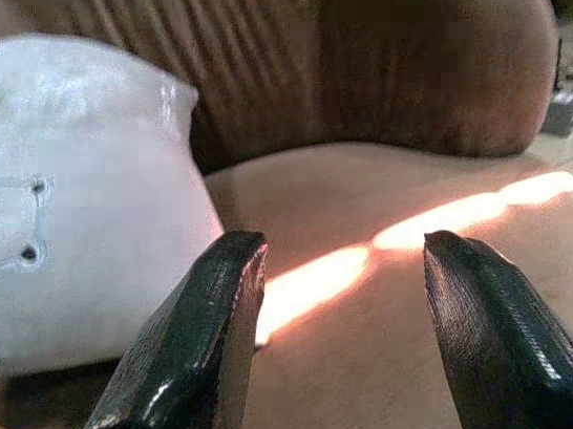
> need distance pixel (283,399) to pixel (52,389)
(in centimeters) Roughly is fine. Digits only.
19
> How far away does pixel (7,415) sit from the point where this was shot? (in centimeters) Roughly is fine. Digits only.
36
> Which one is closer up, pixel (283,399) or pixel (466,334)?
pixel (466,334)
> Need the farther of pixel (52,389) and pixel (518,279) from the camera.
pixel (52,389)
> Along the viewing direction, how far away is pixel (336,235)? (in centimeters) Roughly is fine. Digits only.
45
